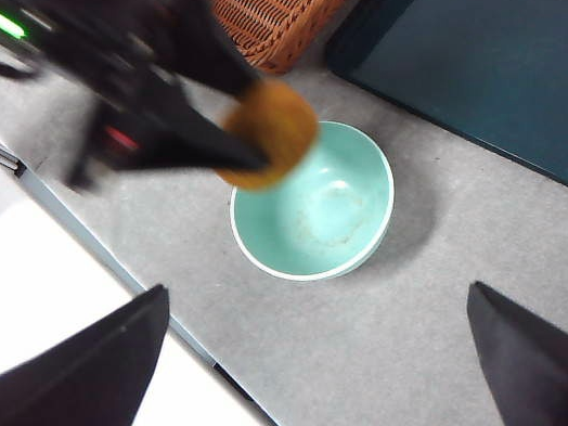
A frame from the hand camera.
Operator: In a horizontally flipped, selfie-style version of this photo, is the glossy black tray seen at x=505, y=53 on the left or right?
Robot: left
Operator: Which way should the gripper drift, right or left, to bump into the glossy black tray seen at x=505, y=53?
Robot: right
